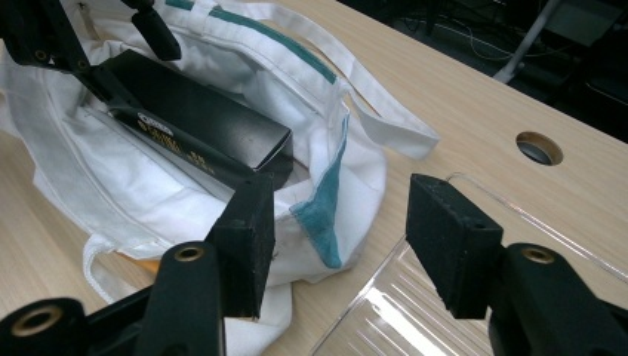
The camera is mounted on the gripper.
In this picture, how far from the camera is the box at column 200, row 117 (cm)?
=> 25.3 cm.
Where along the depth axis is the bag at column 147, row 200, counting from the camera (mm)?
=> 247 mm.
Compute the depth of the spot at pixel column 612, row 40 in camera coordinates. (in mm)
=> 809 mm.
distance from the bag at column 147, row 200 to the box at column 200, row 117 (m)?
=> 0.076 m.
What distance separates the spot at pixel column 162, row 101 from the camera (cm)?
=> 26.0 cm.
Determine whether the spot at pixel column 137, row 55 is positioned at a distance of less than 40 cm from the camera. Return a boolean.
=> True
